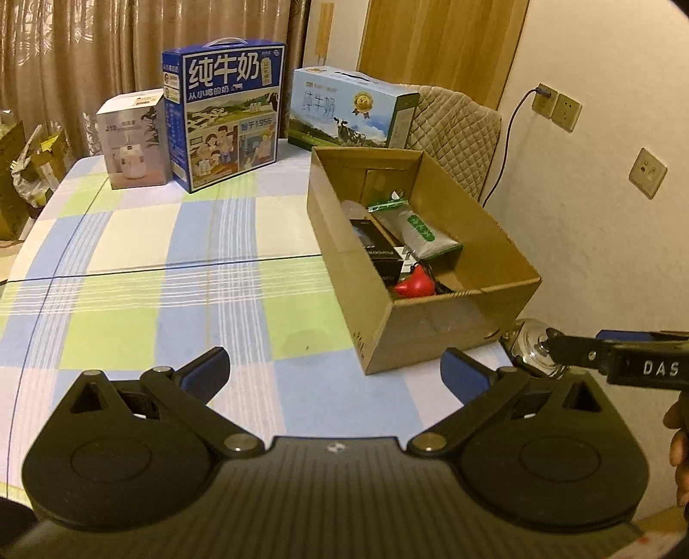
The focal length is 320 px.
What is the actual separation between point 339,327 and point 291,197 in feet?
0.992

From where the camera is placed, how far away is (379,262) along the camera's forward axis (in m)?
0.402

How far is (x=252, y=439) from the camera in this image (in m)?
0.060

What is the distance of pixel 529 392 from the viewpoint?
0.246 ft

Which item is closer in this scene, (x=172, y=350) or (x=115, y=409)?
(x=115, y=409)

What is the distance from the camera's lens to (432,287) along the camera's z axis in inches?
15.80

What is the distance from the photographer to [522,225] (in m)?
0.864

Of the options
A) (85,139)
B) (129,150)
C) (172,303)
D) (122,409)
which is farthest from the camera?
(85,139)

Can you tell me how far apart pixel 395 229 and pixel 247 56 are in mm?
412

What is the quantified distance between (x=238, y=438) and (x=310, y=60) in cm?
146.8

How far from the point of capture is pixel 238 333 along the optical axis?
38.0 centimetres

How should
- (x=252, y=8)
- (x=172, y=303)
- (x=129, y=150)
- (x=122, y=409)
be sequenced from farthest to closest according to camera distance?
(x=252, y=8) → (x=129, y=150) → (x=172, y=303) → (x=122, y=409)

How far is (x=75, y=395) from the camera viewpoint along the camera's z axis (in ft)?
0.206

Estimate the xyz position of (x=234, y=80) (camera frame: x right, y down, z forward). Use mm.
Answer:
(-183, -345, 483)

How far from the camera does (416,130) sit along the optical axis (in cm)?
80.9

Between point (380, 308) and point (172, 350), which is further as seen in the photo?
point (172, 350)

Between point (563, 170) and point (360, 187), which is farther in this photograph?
point (563, 170)

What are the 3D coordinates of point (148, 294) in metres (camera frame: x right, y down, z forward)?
(-0.264, 0.030, 0.398)

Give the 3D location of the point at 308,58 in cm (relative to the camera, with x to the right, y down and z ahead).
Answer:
(-11.9, -94.3, 118.3)

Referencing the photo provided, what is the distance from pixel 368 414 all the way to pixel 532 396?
281 millimetres

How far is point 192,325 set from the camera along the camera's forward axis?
14.84 inches

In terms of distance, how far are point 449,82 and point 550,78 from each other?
311 mm

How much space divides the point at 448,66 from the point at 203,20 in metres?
1.152
